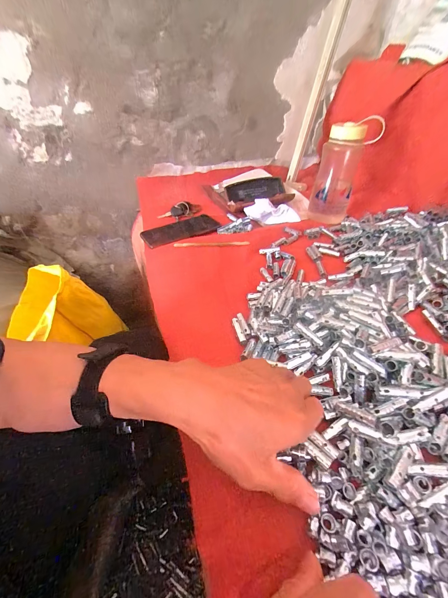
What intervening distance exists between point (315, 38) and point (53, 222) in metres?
0.830

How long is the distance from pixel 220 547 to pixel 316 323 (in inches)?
9.21

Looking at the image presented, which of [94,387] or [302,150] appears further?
[302,150]

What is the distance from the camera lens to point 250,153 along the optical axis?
2.470 ft

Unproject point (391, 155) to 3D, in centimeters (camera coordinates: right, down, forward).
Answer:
(38.8, -33.2, 58.6)

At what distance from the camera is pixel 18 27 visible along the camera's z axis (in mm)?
479

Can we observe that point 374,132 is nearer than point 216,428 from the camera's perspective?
No

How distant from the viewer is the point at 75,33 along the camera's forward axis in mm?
498

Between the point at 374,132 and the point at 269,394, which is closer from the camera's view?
the point at 269,394

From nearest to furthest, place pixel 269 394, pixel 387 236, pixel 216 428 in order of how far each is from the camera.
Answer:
pixel 216 428, pixel 269 394, pixel 387 236

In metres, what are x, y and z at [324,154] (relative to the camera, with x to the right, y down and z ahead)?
(0.223, -0.319, 0.560)

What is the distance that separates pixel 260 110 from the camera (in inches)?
27.65

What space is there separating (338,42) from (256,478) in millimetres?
924

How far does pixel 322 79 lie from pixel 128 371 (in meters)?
0.850

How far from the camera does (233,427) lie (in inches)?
7.39

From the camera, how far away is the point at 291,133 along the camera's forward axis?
0.765 metres

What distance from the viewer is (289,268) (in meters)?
0.440

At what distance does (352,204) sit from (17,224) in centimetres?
85.7

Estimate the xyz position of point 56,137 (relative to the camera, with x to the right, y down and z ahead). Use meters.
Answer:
(-0.379, -0.365, 0.573)

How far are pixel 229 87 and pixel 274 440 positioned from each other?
77.7cm

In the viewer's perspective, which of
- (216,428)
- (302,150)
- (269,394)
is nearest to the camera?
(216,428)

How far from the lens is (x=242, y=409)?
193 millimetres

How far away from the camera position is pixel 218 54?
591mm
